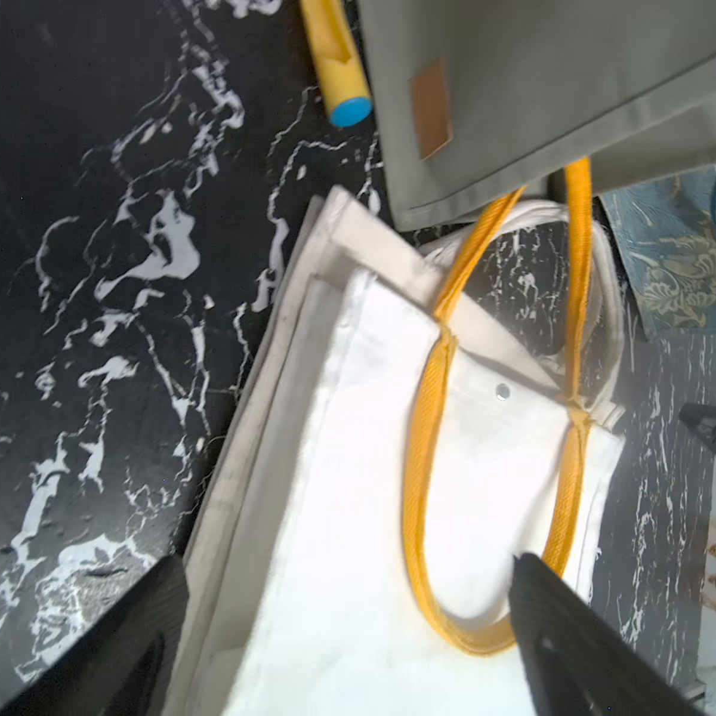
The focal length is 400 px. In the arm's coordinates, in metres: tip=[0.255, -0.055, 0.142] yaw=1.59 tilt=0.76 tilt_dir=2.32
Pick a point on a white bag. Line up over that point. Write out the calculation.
White bag: pixel (349, 496)
Where the gripper would land: (200, 458)
Gap right in the picture ~ 0.069 m
Gap up in the picture ~ -0.022 m
Picture right, in the arm's axes = (cos(yaw), sin(yaw)) = (cos(1.59), sin(1.59)) = (-0.019, 1.000)
Picture up, in the arm's axes = (-sin(yaw), cos(yaw)) = (-1.000, -0.019)
Move = gap right * picture right + gap up * picture up = 0.069 * (-0.019, 1.000) + (-0.022) * (-1.000, -0.019) = (0.021, 0.069) m
Goal = tip + move = (0.255, -0.055) + (0.021, 0.069) = (0.276, 0.014) m
Length of the move = sqrt(0.021**2 + 0.069**2) = 0.072 m
Lined up to begin with (within 0.02 m)? 0.072 >= 0.02, so no
